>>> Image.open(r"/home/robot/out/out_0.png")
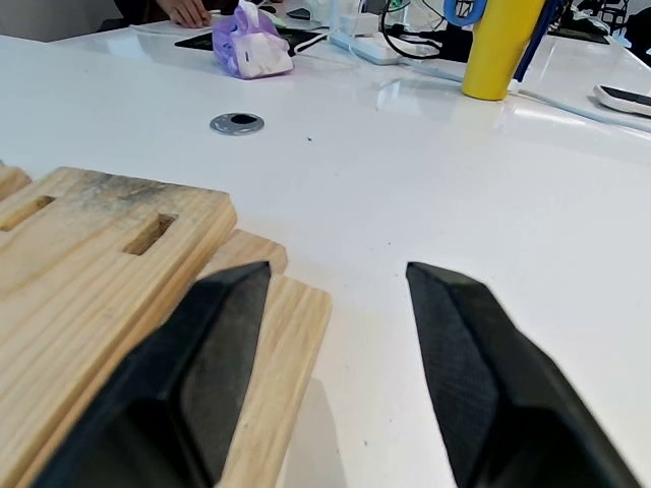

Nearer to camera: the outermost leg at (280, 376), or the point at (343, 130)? the outermost leg at (280, 376)
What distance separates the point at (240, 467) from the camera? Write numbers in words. one hundred five millimetres
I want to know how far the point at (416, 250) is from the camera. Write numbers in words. two hundred fifteen millimetres
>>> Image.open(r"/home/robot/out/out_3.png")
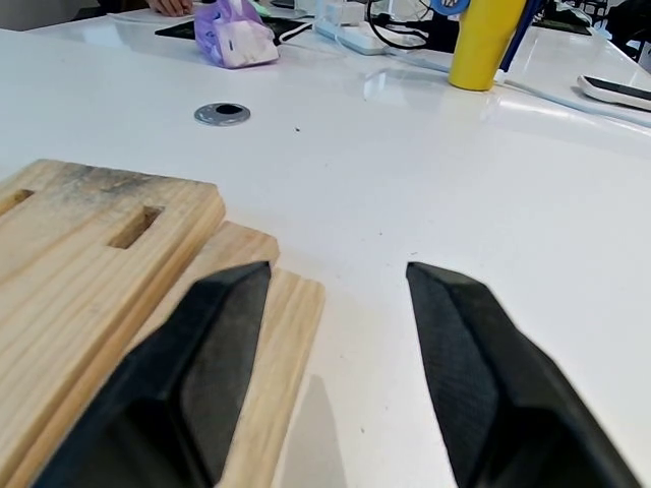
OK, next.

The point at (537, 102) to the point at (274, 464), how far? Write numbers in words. five hundred forty-five millimetres
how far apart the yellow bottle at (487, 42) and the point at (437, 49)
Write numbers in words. two hundred fifty-four millimetres
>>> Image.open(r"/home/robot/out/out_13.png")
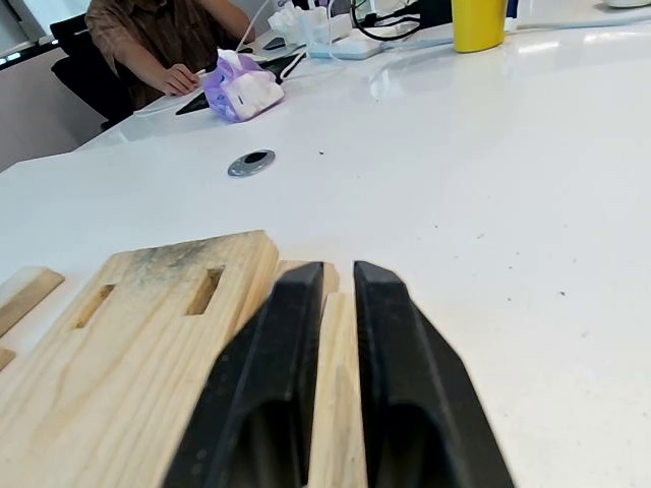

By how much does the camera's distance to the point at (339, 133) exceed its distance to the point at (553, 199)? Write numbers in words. one hundred sixty millimetres
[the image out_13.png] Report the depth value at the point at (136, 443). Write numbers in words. one hundred twenty-five millimetres
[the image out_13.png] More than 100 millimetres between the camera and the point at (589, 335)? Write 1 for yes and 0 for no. 1
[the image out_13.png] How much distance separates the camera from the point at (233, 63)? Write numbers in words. four hundred eighty-three millimetres
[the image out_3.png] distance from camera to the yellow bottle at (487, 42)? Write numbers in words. four hundred sixteen millimetres
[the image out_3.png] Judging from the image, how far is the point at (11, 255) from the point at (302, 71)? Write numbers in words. four hundred fifty millimetres
